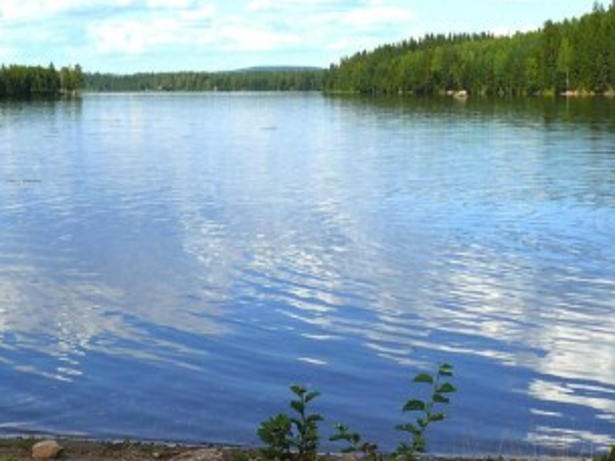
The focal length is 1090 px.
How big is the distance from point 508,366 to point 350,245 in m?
16.6

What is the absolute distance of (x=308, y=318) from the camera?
2885 centimetres

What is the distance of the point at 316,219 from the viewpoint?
47.7 m

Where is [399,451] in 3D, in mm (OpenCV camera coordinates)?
(1278, 3088, 15282)

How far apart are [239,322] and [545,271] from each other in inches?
444

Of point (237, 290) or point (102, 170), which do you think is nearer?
point (237, 290)

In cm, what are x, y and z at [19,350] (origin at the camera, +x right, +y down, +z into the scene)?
(-699, 292, 2614)

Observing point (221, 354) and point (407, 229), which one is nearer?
point (221, 354)

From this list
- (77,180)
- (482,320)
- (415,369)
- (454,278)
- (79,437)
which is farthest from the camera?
(77,180)

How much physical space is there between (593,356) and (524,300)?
579cm

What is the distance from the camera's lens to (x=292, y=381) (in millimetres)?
23334

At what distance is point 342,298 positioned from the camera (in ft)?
103

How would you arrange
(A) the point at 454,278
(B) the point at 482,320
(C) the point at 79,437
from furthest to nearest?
(A) the point at 454,278 → (B) the point at 482,320 → (C) the point at 79,437

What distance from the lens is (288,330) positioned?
1088 inches

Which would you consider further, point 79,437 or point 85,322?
point 85,322

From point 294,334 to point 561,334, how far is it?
21.4ft

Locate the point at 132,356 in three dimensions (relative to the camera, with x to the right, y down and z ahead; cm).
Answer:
(-413, 298, 2551)

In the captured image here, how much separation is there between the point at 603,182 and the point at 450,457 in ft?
145

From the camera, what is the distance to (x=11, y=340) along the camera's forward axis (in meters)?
27.0

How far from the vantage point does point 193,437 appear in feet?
66.0

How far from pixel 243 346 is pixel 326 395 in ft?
14.2

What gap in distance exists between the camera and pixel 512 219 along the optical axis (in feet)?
153

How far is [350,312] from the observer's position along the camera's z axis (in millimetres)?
29559
